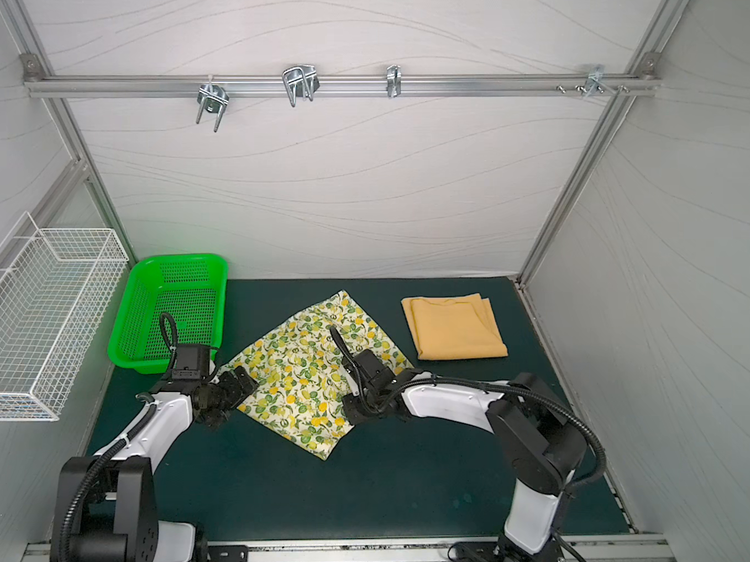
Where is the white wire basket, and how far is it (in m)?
(9, 347), 0.690 m
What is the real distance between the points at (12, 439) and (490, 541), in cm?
91.5
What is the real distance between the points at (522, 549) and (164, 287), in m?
1.06
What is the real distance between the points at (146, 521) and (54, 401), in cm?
27.6
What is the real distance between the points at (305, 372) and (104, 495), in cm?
58.6
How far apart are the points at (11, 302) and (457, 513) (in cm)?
93.0
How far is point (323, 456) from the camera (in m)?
0.88
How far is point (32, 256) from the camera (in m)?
0.76
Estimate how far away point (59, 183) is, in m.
0.88
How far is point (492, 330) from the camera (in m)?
1.11
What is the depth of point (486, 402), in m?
0.54
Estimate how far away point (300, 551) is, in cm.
77.5
